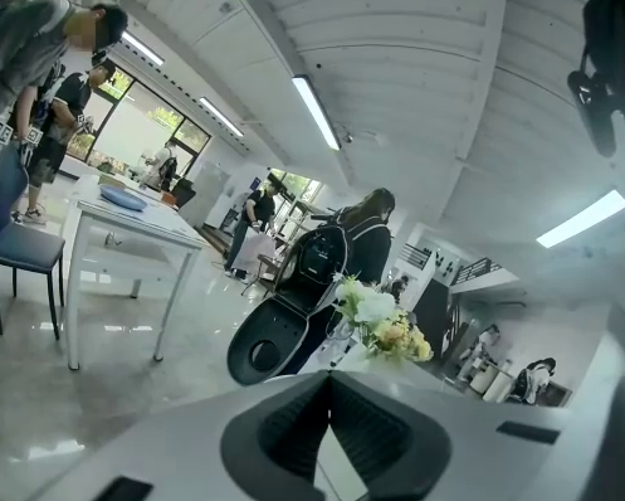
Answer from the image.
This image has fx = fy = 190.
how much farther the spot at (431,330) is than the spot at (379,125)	2.23 m.
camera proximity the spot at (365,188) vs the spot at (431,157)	The spot at (431,157).
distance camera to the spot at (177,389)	0.76 m.
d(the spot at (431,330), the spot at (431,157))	4.56 m.
